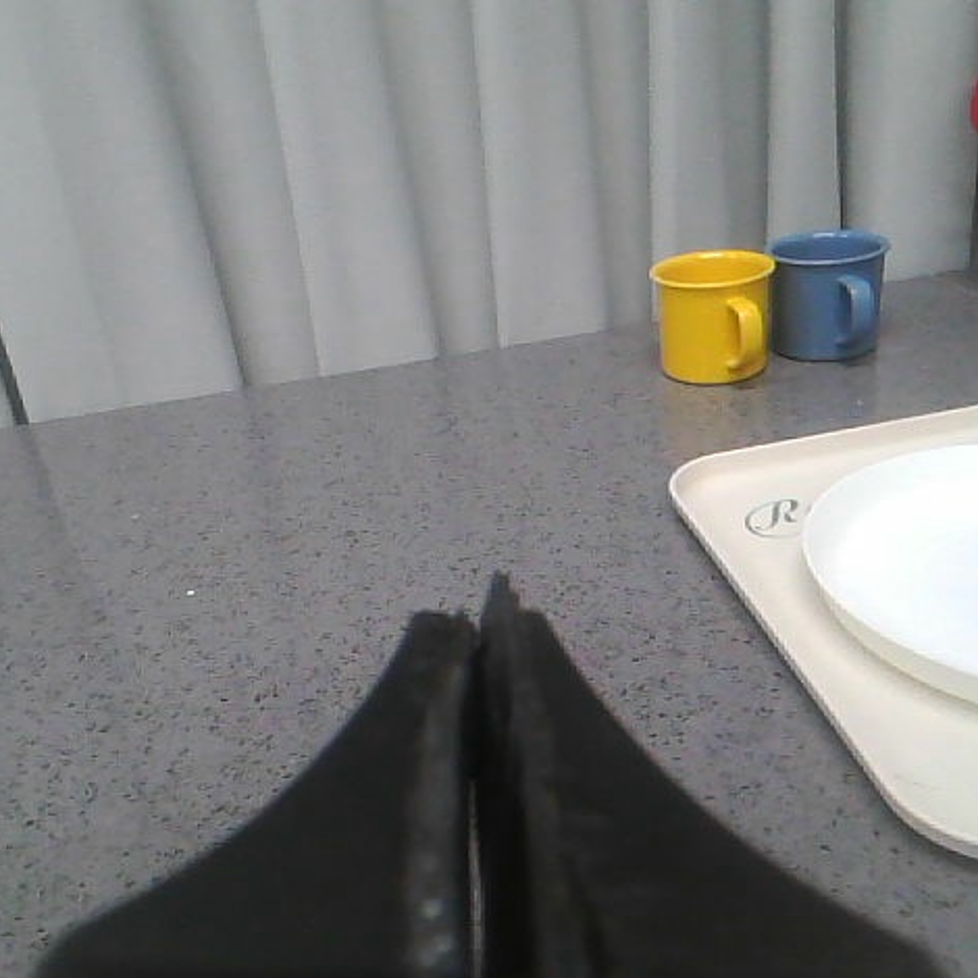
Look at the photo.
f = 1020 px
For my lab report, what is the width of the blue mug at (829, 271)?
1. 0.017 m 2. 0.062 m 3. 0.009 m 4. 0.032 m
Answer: 2. 0.062 m
